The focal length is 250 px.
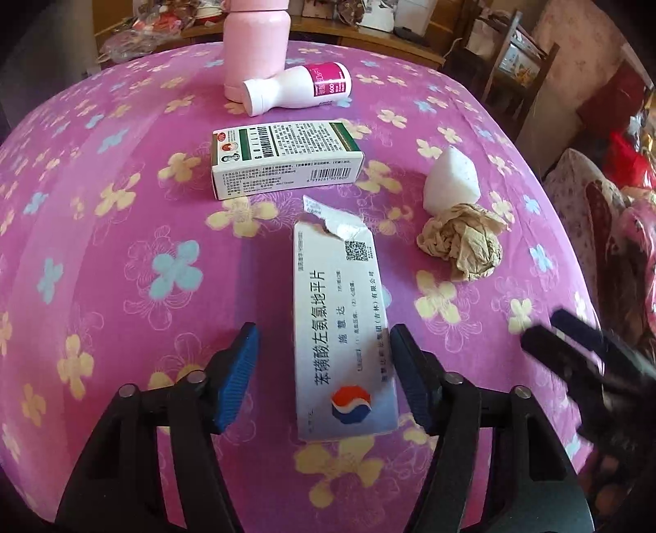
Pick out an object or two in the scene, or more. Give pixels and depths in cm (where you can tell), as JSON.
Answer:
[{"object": "pink flowered tablecloth", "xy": [103, 254]}, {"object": "white foam block", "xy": [451, 181], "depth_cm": 15.2}, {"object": "green-and-white box", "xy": [283, 160], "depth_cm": 14.6}, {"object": "crumpled brown paper ball", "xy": [461, 244], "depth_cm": 13.3}, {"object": "toppled white bottle", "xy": [295, 88], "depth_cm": 19.5}, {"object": "pink flask", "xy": [256, 45]}]

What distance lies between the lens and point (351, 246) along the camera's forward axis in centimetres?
13.2

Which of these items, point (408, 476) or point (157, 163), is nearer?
point (408, 476)

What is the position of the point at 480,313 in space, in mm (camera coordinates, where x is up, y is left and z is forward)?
(-32, -109, 151)

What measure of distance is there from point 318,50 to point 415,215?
0.443 m

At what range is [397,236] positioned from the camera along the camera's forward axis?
0.549 feet

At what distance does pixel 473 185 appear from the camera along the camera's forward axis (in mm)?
153

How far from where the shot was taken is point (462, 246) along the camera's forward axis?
0.133 meters

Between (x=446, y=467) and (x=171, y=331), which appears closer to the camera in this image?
(x=446, y=467)

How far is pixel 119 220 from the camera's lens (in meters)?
0.138

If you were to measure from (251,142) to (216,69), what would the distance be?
279mm

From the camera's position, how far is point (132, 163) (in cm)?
16.4

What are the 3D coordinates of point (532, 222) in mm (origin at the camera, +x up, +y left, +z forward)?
(53, -243, 219)

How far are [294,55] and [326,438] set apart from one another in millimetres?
517

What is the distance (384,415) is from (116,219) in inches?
8.32

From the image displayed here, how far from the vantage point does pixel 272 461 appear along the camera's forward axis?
0.095 meters

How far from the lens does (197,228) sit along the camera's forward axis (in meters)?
0.145

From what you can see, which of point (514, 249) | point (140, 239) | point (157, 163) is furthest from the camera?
point (514, 249)
